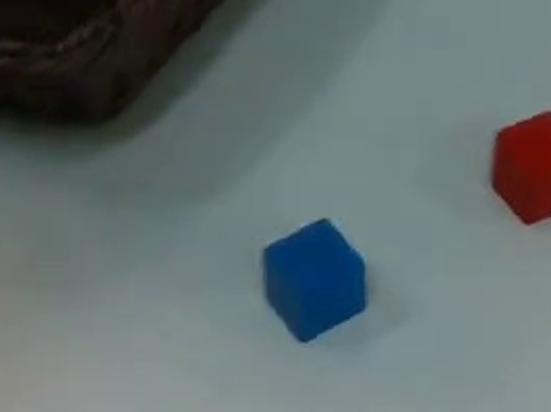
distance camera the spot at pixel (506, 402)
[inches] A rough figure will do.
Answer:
18 inches
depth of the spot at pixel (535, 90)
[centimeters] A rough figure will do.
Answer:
55 centimeters
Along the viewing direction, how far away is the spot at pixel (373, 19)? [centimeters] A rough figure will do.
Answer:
59 centimeters
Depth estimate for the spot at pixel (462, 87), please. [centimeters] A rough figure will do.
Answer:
56 centimeters
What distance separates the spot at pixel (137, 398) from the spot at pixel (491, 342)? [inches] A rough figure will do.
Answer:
5 inches
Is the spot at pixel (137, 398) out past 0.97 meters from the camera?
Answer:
No
